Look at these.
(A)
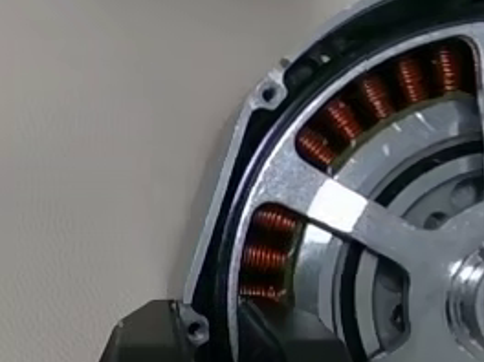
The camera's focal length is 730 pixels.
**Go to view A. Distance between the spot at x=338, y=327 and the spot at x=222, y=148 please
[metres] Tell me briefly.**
Close to 0.036 metres.

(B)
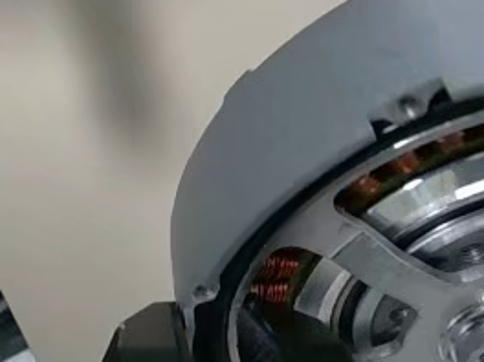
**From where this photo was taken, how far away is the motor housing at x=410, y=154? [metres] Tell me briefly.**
About 0.087 metres.

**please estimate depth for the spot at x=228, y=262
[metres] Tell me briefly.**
Roughly 0.087 metres from the viewpoint.

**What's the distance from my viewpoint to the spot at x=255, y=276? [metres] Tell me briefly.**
About 0.092 metres.

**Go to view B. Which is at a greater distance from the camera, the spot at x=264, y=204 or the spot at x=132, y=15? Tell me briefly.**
My answer is the spot at x=132, y=15.

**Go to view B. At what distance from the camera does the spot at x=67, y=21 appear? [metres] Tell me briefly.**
Looks like 0.165 metres.

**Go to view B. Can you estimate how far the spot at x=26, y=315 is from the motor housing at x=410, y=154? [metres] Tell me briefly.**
Best guess: 0.101 metres.

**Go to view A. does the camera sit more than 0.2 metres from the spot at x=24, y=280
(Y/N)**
N

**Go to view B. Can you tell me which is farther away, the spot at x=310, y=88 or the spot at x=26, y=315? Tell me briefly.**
It's the spot at x=26, y=315.

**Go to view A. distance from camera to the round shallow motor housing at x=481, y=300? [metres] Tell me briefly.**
It's about 0.102 metres away.

